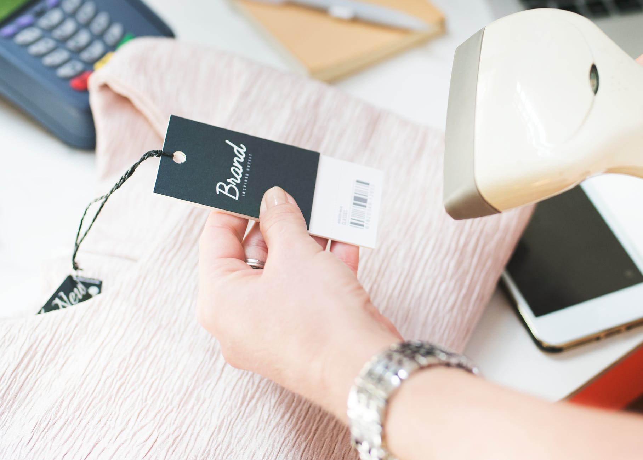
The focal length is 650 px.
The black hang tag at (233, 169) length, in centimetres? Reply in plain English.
I'd put the black hang tag at (233, 169) at 7.8 centimetres.
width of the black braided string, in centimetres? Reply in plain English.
Something like 0.3 centimetres.
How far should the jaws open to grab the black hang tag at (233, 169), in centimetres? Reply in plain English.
About 4.0 centimetres.
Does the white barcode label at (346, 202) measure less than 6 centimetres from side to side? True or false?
true
